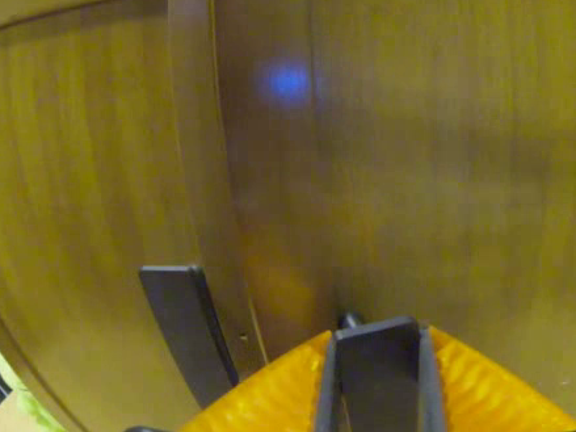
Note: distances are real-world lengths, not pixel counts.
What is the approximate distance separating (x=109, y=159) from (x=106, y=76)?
4.3 centimetres

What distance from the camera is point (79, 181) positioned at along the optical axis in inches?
7.62

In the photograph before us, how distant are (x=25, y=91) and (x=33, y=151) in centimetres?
3.5

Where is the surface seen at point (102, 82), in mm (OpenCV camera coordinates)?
(-87, -64, 170)

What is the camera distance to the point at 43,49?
166 mm

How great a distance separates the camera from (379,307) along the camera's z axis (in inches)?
7.18

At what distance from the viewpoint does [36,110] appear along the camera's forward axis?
17.9 cm

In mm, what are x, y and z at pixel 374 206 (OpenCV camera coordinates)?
(34, -4, 163)

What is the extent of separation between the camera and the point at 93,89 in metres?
0.172

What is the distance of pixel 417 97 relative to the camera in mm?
147

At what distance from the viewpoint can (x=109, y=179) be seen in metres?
0.191

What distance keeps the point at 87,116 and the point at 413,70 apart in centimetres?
14.8

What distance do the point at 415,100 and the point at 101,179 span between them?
0.150 m

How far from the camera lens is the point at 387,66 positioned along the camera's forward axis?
0.141m

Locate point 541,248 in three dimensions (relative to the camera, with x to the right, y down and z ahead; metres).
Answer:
(0.122, 0.022, 0.178)

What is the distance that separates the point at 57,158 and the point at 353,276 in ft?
0.515

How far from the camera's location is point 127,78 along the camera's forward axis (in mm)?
168
